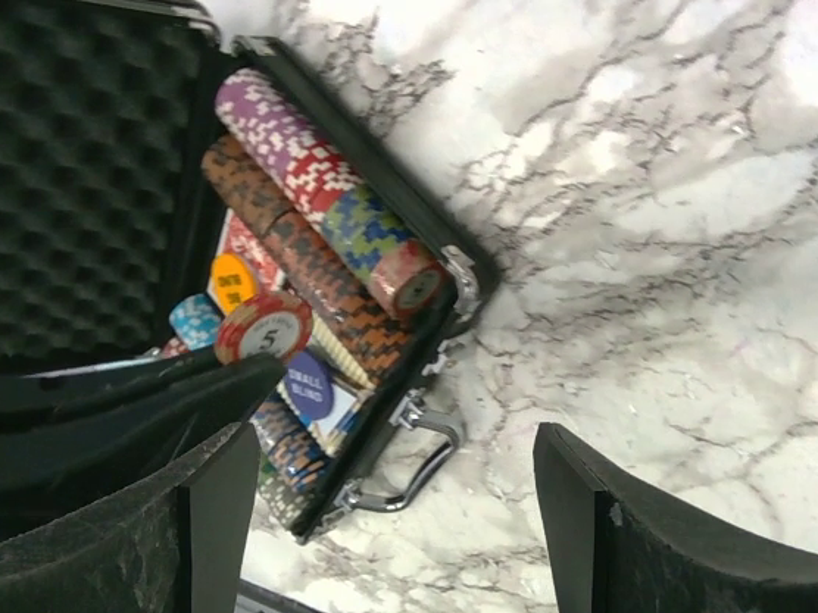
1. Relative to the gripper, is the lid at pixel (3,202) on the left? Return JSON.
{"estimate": true}
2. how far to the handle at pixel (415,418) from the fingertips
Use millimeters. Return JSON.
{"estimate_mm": 208}
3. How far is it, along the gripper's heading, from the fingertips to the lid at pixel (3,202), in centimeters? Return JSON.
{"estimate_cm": 23.4}
